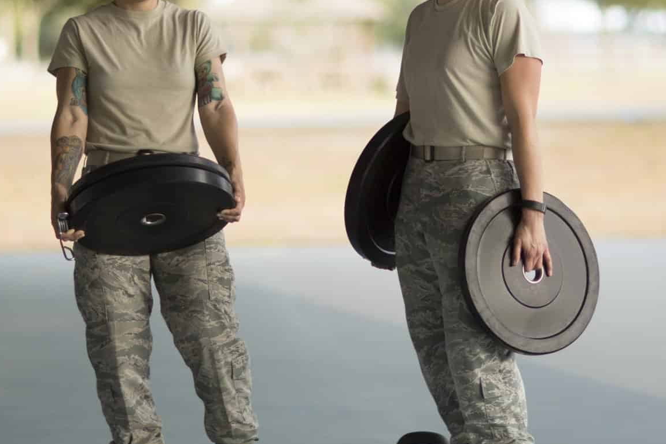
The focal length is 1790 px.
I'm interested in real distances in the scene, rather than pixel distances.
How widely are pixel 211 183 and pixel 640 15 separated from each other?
7321 cm

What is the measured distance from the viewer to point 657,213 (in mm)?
20623

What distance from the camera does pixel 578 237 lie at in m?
5.05

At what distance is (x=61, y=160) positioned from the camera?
4.99 m

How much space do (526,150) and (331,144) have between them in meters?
22.9

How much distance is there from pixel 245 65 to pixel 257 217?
2735cm

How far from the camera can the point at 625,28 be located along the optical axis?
78289 millimetres

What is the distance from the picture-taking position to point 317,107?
129 feet

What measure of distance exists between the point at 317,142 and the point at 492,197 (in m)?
23.2

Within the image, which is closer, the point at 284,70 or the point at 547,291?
the point at 547,291

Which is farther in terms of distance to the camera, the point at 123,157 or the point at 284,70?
the point at 284,70

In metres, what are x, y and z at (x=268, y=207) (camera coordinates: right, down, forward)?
(-0.80, -0.18, 22.04)

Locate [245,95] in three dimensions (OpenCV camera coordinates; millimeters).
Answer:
(-2232, -3237, 45589)

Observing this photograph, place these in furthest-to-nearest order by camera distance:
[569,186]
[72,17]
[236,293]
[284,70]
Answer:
1. [284,70]
2. [569,186]
3. [236,293]
4. [72,17]

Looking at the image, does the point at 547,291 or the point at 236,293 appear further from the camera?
the point at 236,293

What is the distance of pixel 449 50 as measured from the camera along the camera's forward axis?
4.92m

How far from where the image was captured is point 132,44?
5.00 m

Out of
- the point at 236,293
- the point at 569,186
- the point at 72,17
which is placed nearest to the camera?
the point at 72,17

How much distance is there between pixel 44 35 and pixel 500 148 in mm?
71532

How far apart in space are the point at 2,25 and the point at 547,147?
4802cm

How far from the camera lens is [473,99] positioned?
16.2 ft

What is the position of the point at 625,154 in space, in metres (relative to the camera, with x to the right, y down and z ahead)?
(4.42, -1.02, 26.86)

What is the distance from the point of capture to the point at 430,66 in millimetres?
4957
